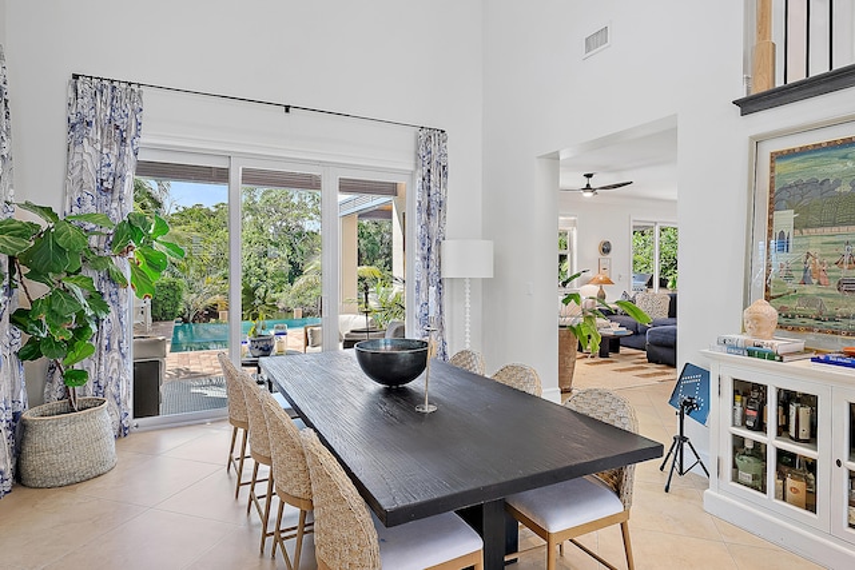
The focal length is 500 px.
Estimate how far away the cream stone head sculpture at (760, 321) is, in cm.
259.2
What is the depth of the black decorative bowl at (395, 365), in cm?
240.6
